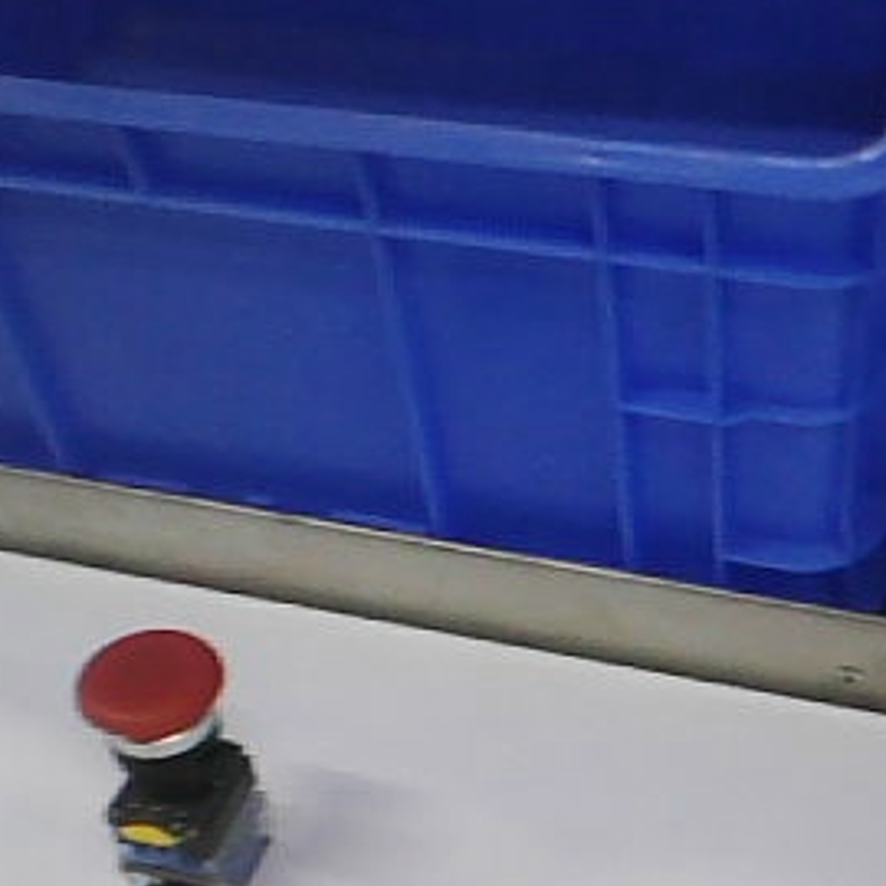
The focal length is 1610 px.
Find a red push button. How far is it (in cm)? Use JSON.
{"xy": [152, 687], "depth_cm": 41.3}
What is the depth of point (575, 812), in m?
0.477
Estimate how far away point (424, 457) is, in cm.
49.9
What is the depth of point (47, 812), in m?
0.488
